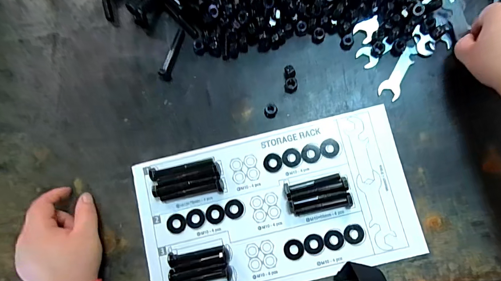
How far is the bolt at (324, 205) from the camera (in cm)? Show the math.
Opposite edges: (290, 209), (352, 198)
Real size across the line of sight ≈ 7.7 cm
Apparent size = sqrt((352 - 290)^2 + (209 - 198)^2) = 63 px
Focal length ≈ 290 px
Distance from the camera = focal length * real size / apparent size = 290 * 7.7 / 63 = 35.4 cm
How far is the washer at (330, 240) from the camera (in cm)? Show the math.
Opposite edges: (333, 230), (333, 250)
Real size across the line of sight ≈ 2.5 cm
Apparent size = 250 - 230 = 20 px
Distance from the camera = focal length * real size / apparent size = 290 * 2.5 / 20 = 36.2 cm
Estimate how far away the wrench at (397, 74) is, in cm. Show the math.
Opposite edges: (416, 50), (391, 101)
Real size across the line of sight ≈ 7.5 cm
Apparent size = sqrt((416 - 391)^2 + (101 - 50)^2) = 57 px
Distance from the camera = focal length * real size / apparent size = 290 * 7.5 / 57 = 38.2 cm
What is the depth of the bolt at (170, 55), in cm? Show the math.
Opposite edges: (179, 28), (163, 80)
Real size across the line of sight ≈ 7.5 cm
Apparent size = sqrt((179 - 163)^2 + (80 - 28)^2) = 54 px
Distance from the camera = focal length * real size / apparent size = 290 * 7.5 / 54 = 40.3 cm
